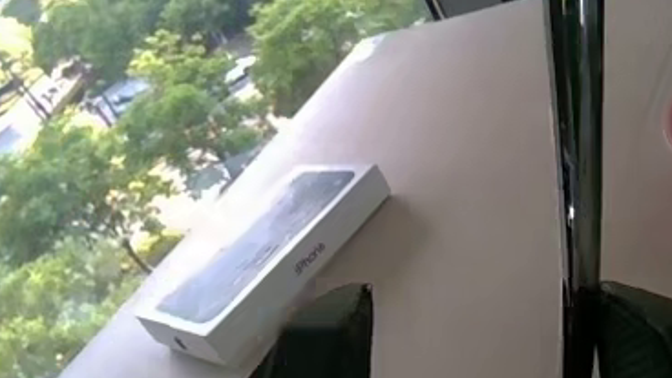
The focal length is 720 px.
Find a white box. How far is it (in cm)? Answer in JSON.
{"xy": [231, 304], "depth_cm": 43.2}
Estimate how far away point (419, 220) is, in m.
0.47
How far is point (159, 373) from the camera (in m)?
0.46
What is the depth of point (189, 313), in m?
0.45
